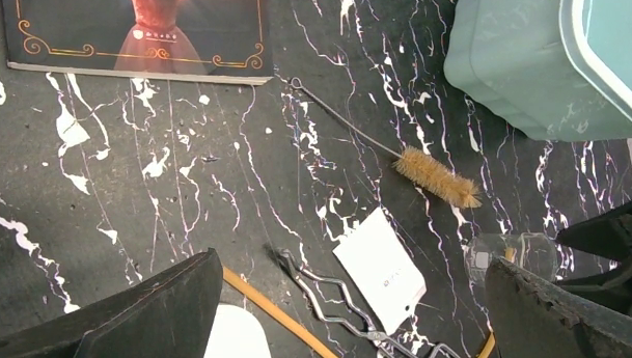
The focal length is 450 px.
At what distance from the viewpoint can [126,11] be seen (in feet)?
0.903

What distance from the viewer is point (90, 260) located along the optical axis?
264 mm

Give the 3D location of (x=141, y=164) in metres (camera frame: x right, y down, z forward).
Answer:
(-0.105, -0.008, 0.283)

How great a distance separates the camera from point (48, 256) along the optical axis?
0.834 ft

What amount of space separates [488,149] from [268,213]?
0.259 metres

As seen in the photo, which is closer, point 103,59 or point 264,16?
point 103,59

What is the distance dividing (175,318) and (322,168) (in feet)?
0.795

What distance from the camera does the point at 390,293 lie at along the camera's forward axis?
37.4 cm

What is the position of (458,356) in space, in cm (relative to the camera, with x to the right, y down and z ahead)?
(13.8, 17.2, 41.5)

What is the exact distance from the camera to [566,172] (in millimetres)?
540

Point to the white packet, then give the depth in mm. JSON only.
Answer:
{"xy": [381, 269], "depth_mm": 371}

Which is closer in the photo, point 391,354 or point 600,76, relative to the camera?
point 600,76

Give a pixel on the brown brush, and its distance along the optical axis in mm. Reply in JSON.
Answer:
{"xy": [437, 179], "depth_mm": 389}

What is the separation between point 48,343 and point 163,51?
0.236 m

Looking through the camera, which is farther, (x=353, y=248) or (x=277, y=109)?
(x=353, y=248)

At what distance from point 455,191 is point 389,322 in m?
0.125

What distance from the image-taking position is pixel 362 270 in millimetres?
361

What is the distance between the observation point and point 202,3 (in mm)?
296

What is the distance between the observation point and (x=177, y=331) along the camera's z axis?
117 millimetres
